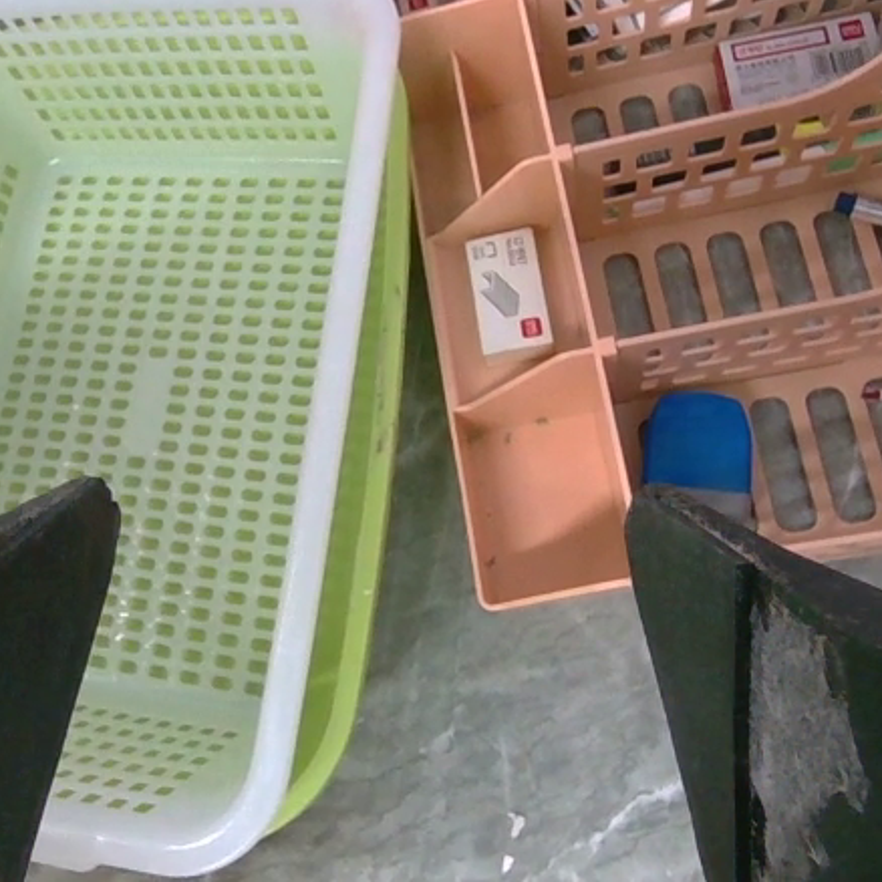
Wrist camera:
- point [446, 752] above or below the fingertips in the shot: below
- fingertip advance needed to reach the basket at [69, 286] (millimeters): 263
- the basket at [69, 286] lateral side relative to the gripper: left
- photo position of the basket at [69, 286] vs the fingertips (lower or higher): higher
